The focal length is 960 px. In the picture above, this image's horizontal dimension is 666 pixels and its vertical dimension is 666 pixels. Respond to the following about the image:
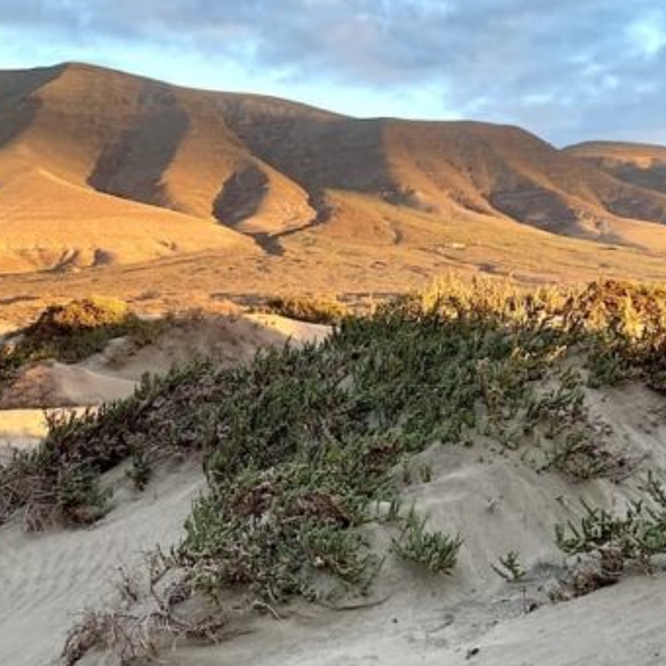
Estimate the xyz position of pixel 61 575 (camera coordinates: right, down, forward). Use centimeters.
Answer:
(-193, 171, 687)

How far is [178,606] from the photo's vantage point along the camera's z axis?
5.38 m

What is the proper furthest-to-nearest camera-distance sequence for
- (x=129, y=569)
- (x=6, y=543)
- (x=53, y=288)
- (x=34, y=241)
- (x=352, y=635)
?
1. (x=34, y=241)
2. (x=53, y=288)
3. (x=6, y=543)
4. (x=129, y=569)
5. (x=352, y=635)

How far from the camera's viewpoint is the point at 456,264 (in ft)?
215

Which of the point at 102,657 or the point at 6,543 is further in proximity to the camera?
the point at 6,543

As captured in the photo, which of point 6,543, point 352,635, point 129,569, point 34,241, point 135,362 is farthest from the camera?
point 34,241

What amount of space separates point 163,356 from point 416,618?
17.8 metres

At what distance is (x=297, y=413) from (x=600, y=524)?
132 inches

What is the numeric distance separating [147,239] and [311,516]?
73.7 metres

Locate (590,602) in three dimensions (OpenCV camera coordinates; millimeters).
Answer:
(1113, 1162, 4356)

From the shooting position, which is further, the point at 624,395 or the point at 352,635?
the point at 624,395

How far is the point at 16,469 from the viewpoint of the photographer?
8558 mm

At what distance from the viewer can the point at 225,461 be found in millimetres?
7360

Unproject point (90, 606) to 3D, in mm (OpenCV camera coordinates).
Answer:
(-1522, 1709, 6106)

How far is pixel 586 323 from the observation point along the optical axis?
347 inches

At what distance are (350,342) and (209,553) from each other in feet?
13.6

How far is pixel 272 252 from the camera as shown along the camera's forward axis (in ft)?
241

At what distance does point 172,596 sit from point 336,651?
3.48 feet

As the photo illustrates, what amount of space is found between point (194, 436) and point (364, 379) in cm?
154

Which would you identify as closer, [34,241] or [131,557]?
[131,557]

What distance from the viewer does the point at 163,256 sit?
72206 mm

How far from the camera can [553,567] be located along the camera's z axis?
5.68 metres

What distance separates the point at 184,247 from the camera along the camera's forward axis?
3012 inches
